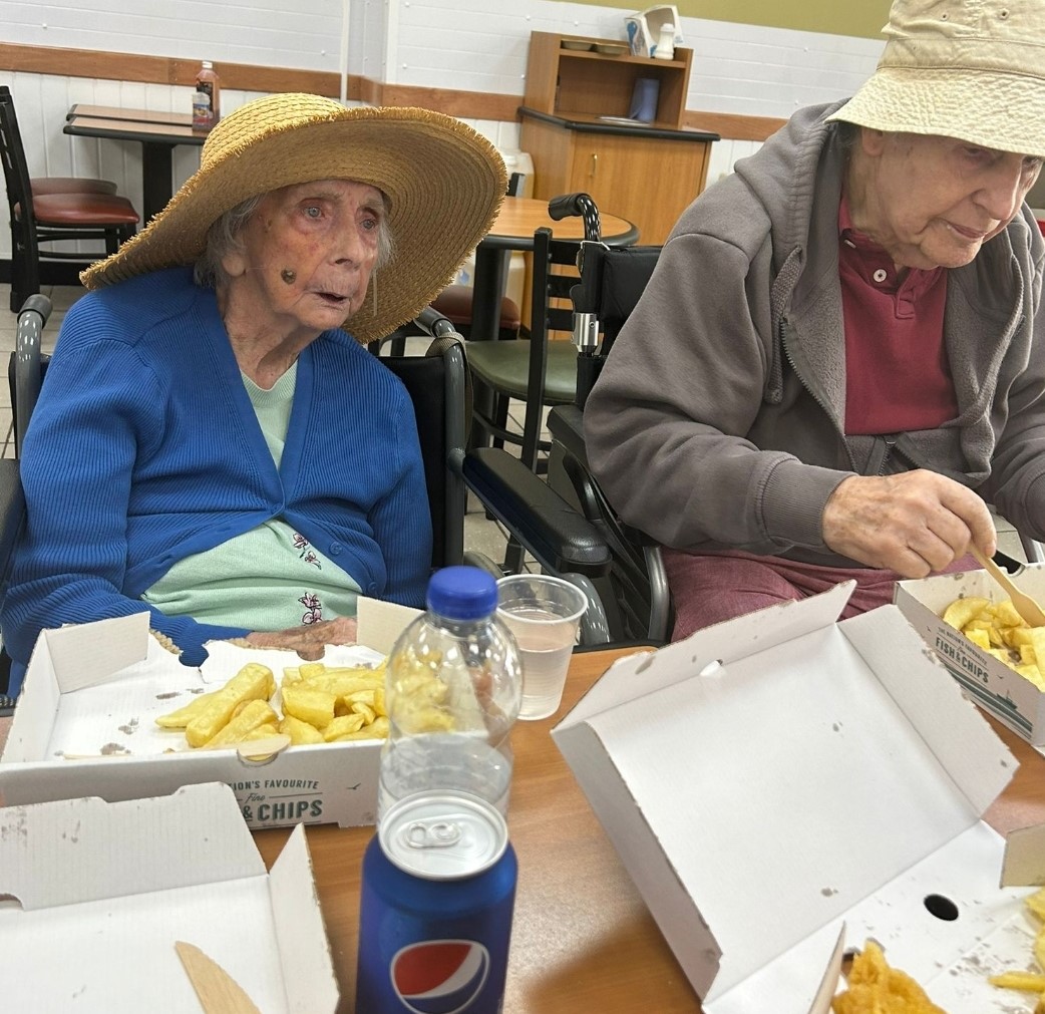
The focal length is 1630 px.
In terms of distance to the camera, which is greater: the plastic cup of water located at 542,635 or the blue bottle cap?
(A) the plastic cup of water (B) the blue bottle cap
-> (A) the plastic cup of water
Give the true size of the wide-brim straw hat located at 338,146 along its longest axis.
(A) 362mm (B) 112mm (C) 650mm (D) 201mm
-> (A) 362mm
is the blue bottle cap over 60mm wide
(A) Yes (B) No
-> (B) No
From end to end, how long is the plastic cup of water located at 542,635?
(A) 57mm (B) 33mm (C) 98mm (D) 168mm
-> (C) 98mm
